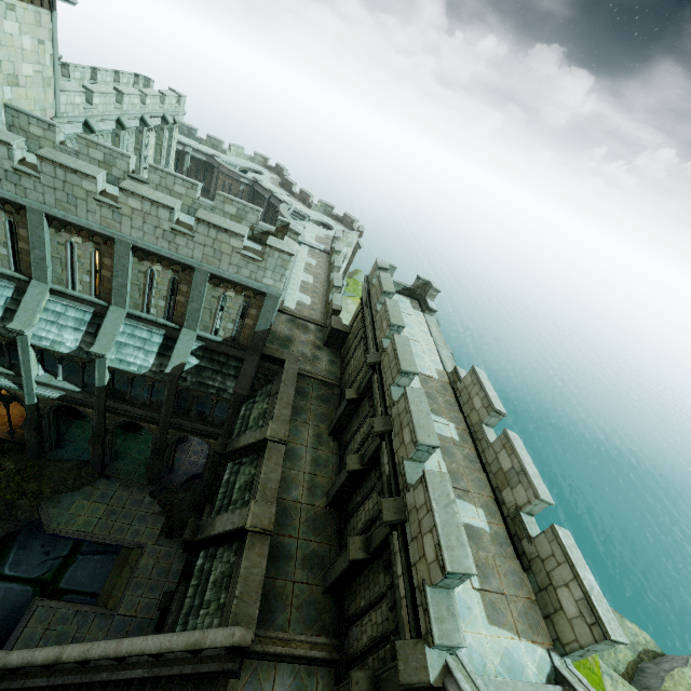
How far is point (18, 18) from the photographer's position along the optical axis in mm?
13789

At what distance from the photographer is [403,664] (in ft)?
20.6

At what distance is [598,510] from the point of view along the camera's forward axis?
55.2m

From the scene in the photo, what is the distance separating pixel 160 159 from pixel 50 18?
47.6 feet

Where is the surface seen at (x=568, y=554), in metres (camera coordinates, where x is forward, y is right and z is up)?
(7.95, 5.13, -4.80)

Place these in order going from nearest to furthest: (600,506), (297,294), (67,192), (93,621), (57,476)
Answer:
(67,192)
(93,621)
(57,476)
(297,294)
(600,506)

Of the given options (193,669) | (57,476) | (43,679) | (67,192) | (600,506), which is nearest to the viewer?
(193,669)

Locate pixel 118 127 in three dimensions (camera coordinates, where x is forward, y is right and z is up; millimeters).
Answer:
(22203, -14605, 13981)

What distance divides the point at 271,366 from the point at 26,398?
40.2ft

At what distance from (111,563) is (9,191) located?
17720mm

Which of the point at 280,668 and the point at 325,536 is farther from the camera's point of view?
the point at 325,536

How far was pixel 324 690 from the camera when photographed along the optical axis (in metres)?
9.27

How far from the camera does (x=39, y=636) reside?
14750 mm

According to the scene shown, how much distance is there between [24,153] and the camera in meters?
12.9

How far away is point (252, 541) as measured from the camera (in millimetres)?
10594

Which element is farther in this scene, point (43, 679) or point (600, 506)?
point (600, 506)

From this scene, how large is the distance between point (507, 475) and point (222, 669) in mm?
9138

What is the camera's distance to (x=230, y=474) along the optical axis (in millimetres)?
14156

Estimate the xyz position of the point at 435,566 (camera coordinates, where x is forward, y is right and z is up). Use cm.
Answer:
(693, 181, -443)

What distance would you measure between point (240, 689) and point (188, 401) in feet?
47.7

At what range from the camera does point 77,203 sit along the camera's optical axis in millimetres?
13367

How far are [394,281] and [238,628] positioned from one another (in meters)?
16.8

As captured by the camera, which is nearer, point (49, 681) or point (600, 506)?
point (49, 681)
